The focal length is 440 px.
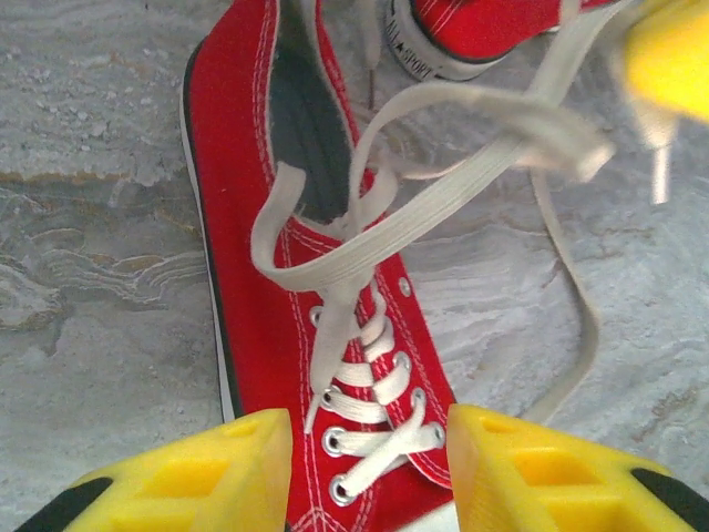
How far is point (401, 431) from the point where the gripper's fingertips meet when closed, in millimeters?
64

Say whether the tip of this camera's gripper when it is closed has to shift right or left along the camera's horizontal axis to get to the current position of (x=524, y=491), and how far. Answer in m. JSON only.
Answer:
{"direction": "right", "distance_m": 0.021}

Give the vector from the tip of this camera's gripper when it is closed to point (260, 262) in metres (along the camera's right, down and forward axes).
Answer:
(-0.027, -0.036, 0.021)

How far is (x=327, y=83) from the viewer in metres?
0.150

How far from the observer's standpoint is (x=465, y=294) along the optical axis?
0.231 m

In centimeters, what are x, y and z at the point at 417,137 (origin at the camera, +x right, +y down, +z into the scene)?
(3.1, -7.0, 23.6)

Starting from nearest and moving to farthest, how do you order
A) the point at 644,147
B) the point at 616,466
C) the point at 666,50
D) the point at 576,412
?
1. the point at 616,466
2. the point at 666,50
3. the point at 576,412
4. the point at 644,147

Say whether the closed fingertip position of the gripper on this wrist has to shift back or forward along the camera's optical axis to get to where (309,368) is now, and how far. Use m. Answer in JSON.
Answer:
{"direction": "forward", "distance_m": 0.056}

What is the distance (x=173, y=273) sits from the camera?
173mm

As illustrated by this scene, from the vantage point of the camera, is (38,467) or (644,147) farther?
(644,147)

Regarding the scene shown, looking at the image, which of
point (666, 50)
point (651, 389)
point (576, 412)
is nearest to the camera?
point (666, 50)

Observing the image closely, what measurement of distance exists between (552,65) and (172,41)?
16.4 centimetres

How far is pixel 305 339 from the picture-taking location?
0.147 meters

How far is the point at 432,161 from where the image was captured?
23.7 cm

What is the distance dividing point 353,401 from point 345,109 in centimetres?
10.0

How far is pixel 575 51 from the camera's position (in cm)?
9.9

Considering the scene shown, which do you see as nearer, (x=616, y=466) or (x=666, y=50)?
(x=616, y=466)

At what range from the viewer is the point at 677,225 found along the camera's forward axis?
32.3 centimetres

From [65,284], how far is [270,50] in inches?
4.37

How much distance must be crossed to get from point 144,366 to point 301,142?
0.336 ft

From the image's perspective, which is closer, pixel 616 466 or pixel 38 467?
pixel 616 466

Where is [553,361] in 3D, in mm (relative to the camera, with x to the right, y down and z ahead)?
(111, 54, 248)

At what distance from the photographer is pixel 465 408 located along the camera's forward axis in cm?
8.5

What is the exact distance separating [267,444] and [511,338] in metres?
0.191

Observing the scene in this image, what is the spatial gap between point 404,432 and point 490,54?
0.632 feet

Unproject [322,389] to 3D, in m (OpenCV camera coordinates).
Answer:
(-0.012, 0.041, 0.146)

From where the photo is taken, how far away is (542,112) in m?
0.098
